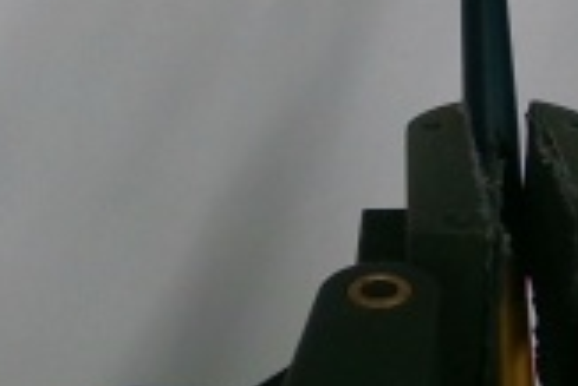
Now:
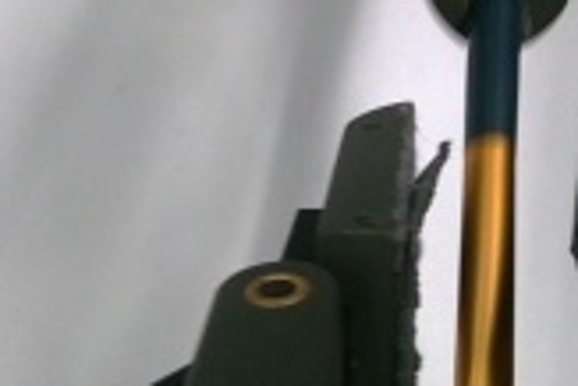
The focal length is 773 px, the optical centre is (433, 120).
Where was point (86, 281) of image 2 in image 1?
[344, 55]
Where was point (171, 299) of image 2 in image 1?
[416, 90]
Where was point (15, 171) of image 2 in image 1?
out of view
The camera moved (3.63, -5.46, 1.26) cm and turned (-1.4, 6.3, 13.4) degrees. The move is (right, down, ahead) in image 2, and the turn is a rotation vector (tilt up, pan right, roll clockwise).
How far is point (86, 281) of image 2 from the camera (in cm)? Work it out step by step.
Same point in image 1: (344, 55)
Lens distortion: small
With the camera's turn undone = (344, 55) rotated by (1.4, -6.3, -13.4) degrees = (242, 68)
Shift in y = 68 - 281 = -213 px
Pixels from centre = 68 - 120 = -52 px
Depth = (focal length × move down - pixels from centre × move ahead) / shift = (773 × (-5.46) - (-52) × 1.26) / (-213) = (-4220.58 - (-65.52)) / (-213) = -4155.06 / (-213) = 19.5 cm
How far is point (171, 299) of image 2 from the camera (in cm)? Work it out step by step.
Same point in image 1: (416, 90)
Lens distortion: small
With the camera's turn undone = (416, 90) rotated by (1.4, -6.3, -13.4) degrees = (322, 86)
Shift in y = 86 - 299 = -213 px
Pixels from centre = 86 - 120 = -34 px
Depth = (focal length × move down - pixels from centre × move ahead) / shift = (773 × (-5.46) - (-34) × 1.26) / (-213) = (-4220.58 - (-42.84)) / (-213) = -4177.74 / (-213) = 19.6 cm
